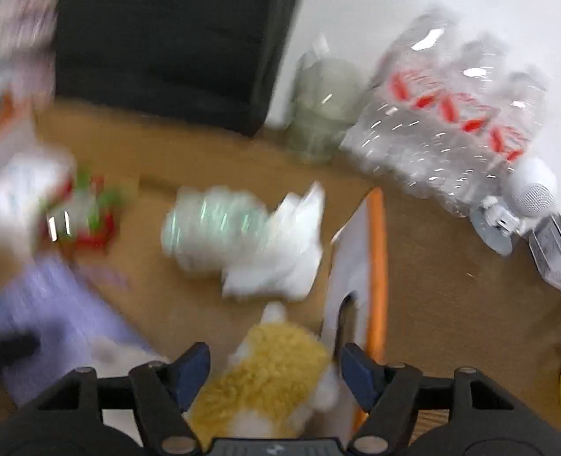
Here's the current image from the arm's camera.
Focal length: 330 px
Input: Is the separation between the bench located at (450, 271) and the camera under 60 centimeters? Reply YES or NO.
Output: YES
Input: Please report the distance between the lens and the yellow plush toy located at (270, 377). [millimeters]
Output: 144 millimeters, roughly.
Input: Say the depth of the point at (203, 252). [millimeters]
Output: Maybe 211 millimeters.
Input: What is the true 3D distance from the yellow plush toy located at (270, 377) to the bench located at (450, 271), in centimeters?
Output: Roughly 25.4 centimeters.
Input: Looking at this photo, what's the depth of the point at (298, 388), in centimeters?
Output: That's 14.4 centimeters.
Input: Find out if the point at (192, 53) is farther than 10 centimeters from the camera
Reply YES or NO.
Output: YES
